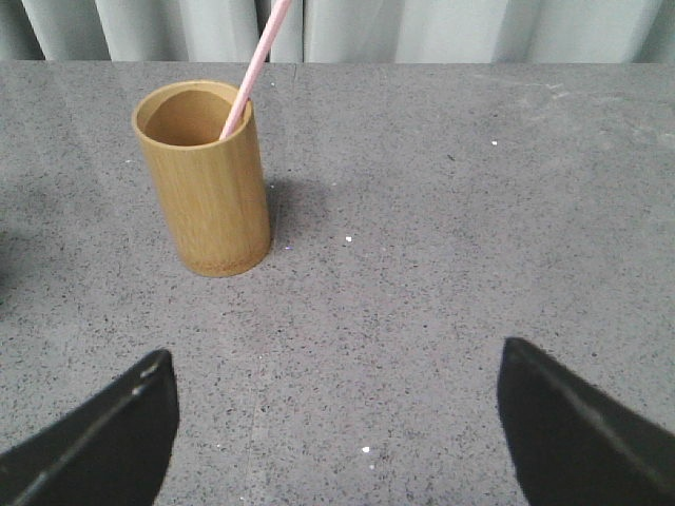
Operator: Would you disagree or agree that, from the camera's view, the bamboo cup is not on the gripper's left?
1: agree
2: disagree
Robot: 2
Operator: Taking the gripper as zero, is the bamboo cup's sideways error toward the camera's right or left?
1: left
2: right
Robot: 1
